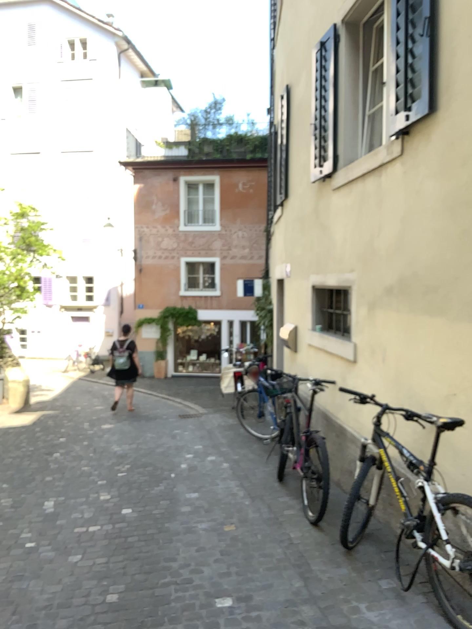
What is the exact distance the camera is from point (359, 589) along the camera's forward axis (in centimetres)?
298

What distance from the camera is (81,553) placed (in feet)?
11.8

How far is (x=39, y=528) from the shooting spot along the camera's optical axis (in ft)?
13.3

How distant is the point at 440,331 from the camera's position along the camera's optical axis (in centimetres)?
311

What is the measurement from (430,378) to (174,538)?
209cm

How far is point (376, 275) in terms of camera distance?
13.1ft

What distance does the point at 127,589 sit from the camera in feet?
10.2

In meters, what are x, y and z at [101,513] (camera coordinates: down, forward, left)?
(1.63, 4.31, 1.10)

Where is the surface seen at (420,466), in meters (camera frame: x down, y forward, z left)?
(0.85, 2.93, -1.01)

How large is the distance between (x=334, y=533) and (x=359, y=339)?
1508mm

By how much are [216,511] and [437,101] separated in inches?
132

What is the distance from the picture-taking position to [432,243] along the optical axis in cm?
318

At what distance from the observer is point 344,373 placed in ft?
15.4

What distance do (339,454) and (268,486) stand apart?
716mm

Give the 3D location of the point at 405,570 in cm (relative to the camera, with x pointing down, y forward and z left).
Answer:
(150, 310, -98)

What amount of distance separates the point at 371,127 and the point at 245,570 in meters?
3.58

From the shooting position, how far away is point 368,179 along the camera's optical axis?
413cm

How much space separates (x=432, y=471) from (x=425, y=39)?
104 inches
